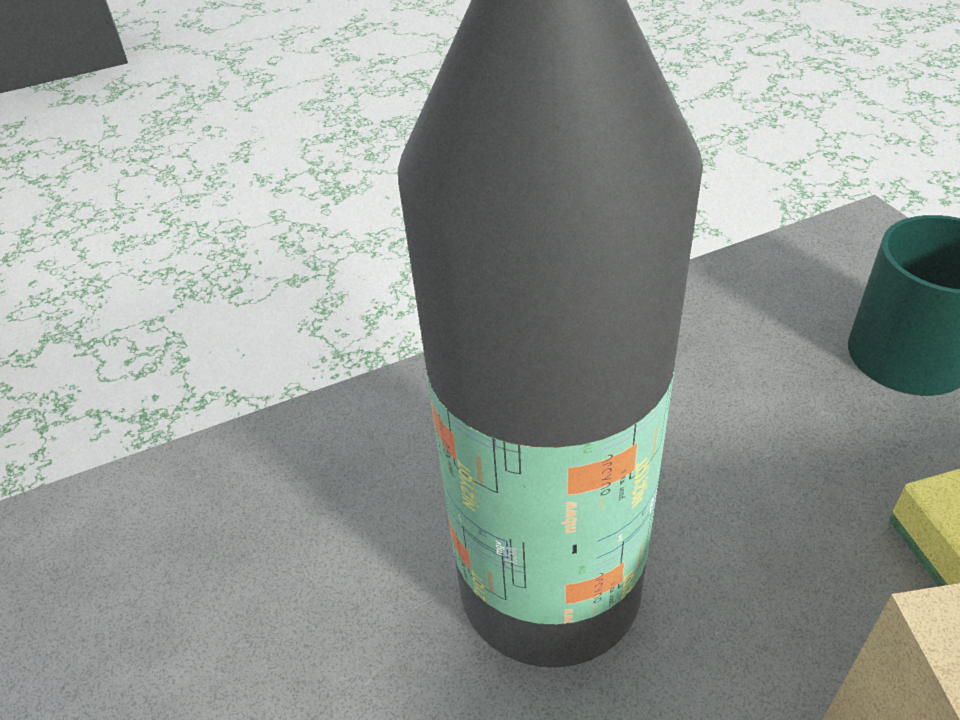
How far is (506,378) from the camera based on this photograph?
249mm

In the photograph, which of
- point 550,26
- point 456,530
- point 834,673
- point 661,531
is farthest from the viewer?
point 661,531

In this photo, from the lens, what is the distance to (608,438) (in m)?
0.27

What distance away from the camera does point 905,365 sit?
466mm

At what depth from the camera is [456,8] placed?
109.92 inches

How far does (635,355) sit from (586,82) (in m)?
0.08

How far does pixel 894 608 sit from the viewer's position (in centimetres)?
26.2

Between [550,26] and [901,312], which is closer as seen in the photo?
[550,26]

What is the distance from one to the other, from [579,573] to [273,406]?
24.7 cm

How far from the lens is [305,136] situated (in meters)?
2.25

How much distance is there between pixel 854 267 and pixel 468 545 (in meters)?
0.36

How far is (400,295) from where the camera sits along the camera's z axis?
1.76 metres

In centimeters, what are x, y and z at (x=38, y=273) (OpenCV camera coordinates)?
(-99.2, -19.4, 188.9)

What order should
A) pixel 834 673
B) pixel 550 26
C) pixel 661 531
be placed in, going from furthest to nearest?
pixel 661 531
pixel 834 673
pixel 550 26

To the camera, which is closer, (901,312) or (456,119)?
(456,119)

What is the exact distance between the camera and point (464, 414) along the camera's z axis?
0.27 metres

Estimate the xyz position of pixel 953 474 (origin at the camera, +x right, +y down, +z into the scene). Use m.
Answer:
(0.226, 0.055, 0.401)

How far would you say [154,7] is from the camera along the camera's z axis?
2.96 metres

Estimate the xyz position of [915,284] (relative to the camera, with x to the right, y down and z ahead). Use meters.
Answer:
(0.225, -0.039, 0.434)

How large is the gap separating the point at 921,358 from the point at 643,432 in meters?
0.26

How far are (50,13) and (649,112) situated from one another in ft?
9.10

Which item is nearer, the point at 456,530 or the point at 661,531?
the point at 456,530

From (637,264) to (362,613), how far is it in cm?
25.1
